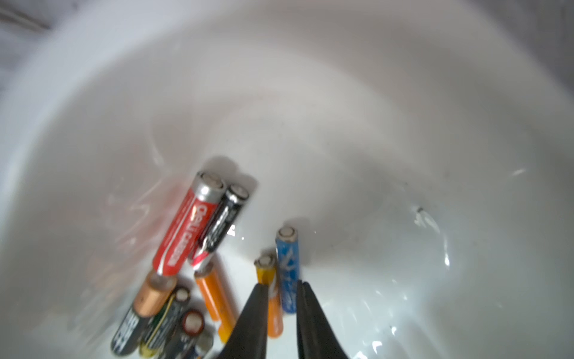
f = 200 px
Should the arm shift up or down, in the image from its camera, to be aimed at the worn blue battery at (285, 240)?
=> Up.
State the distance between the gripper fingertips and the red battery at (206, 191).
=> 5.7cm.
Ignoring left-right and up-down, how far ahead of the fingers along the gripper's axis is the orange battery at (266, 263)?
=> 1.0cm.
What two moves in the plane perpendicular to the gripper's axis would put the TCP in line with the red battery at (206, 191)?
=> Left: 3.3cm, up: 4.5cm.
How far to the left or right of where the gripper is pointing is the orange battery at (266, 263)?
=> Left: 0.9cm.
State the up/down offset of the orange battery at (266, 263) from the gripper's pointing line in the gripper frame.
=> Up: 0.7cm.
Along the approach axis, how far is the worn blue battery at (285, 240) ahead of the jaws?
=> 1.0cm.
